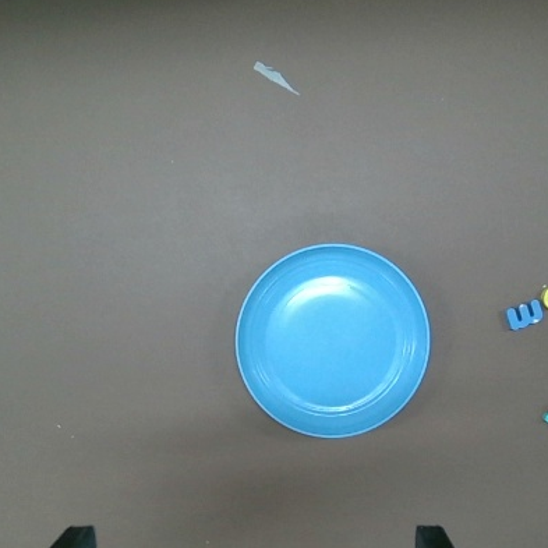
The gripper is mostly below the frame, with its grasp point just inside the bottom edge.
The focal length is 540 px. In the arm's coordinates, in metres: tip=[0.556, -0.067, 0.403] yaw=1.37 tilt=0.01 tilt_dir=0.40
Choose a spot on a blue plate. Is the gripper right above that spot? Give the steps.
Blue plate: pixel (332, 338)
Spot straight below the gripper: (279, 355)
Error right in the image ~ 0.055 m
Error up in the image ~ 0.016 m
Image right, in the arm's axes = (cos(yaw), sin(yaw)) = (cos(1.37), sin(1.37)) = (0.199, 0.980)
Image up, in the arm's axes = (-sin(yaw), cos(yaw)) = (-0.980, 0.199)
Move = error right * image right + error up * image up = 0.055 * (0.199, 0.980) + 0.016 * (-0.980, 0.199) = (-0.005, 0.057) m
Goal = tip + move = (0.556, -0.067) + (-0.005, 0.057) = (0.551, -0.010) m
Distance to move = sqrt((-0.005)**2 + 0.057**2) = 0.057 m
Lined up (within 0.02 m)? 0.057 >= 0.02, so no
